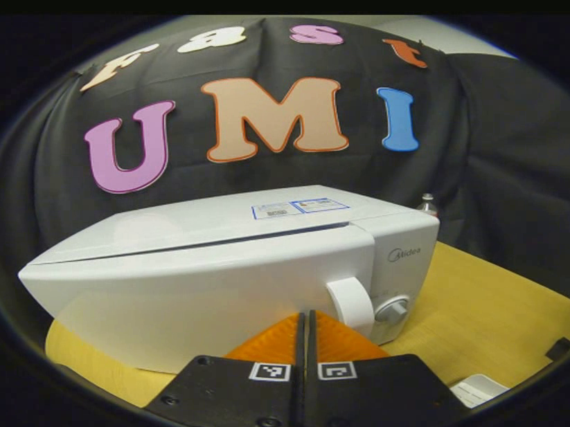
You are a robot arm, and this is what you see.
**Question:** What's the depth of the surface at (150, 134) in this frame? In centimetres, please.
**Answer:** 45.4 cm or so.

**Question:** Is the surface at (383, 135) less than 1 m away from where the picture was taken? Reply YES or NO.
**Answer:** YES

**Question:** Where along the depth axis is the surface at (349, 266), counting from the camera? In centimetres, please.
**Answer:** Approximately 13.2 cm.

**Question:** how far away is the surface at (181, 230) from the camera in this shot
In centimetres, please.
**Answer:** 17.4 cm from the camera.

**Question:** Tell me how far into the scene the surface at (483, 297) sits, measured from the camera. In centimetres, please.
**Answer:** I'd say 27.8 cm.

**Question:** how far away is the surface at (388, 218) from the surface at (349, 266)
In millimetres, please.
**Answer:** ~59 mm

